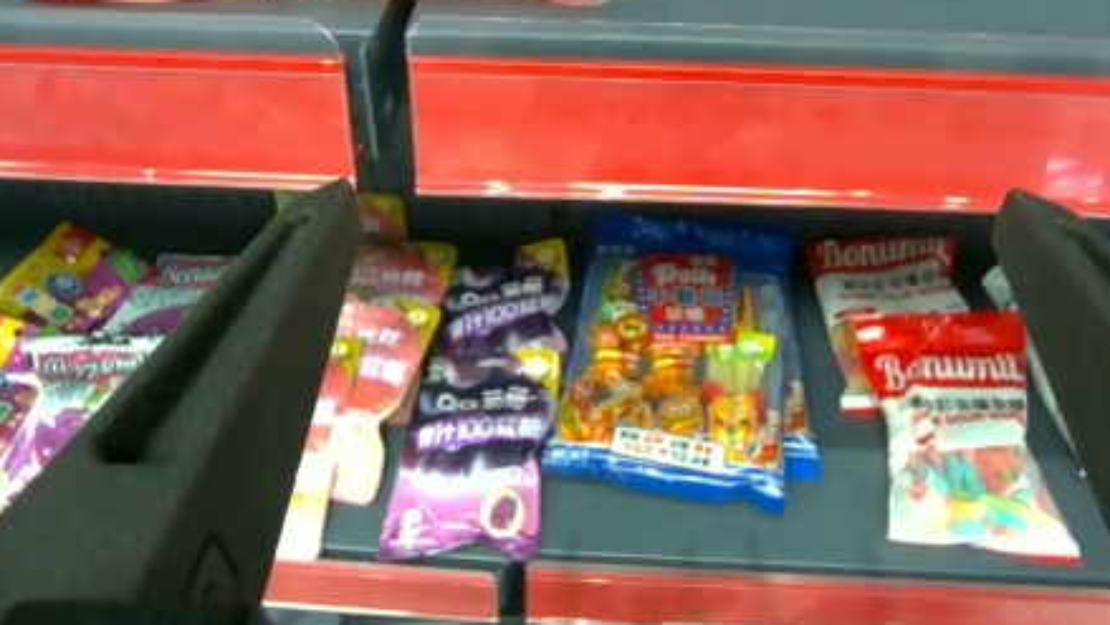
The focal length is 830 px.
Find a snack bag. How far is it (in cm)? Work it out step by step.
Position in the image: (944, 360)
Edge pixels: (946, 317), (983, 547)
Apparent size = √((983 − 946)² + (547 − 317)²) = 233 px
Physical size ≈ 13.5 cm
Depth = focal length × physical size ÷ apparent size = 830 × 13.5 ÷ 233 = 48.1 cm
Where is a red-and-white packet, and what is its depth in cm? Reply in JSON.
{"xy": [883, 274], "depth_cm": 54.4}
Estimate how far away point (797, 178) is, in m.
0.248
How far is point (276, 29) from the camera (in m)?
0.244
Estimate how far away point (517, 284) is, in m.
0.537
